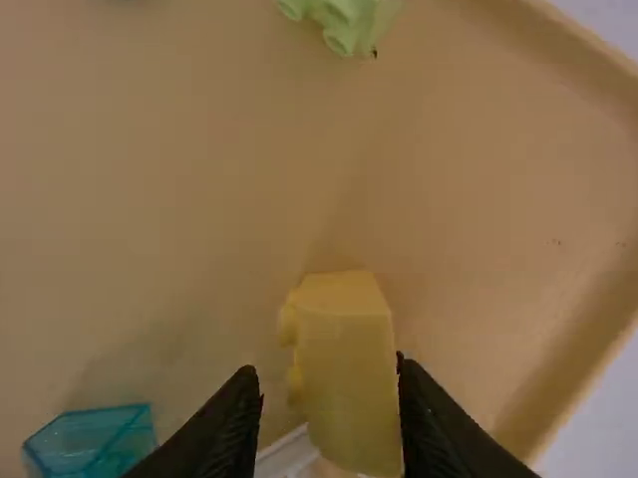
### The spot at (x=479, y=157) is how far from the camera? [centimeters] Round it. Tell me briefly.
About 11 cm.

### How far does the camera sit from the spot at (x=195, y=23)? [centimeters] Round it. Tell me briefly.
The depth is 11 cm.

### Determine whether the spot at (x=429, y=117) is located at a distance greater than 20 cm from the camera. Return a boolean.
False

